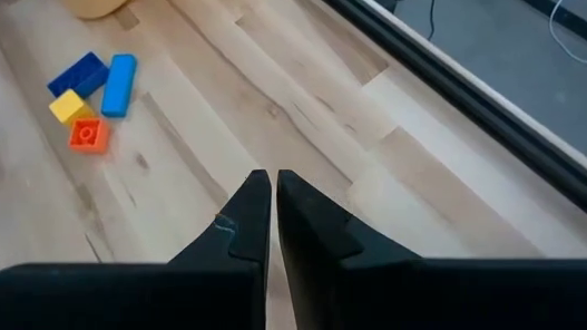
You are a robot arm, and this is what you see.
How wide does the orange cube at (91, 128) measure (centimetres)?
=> 3.9 centimetres
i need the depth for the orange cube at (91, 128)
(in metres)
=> 0.384 metres
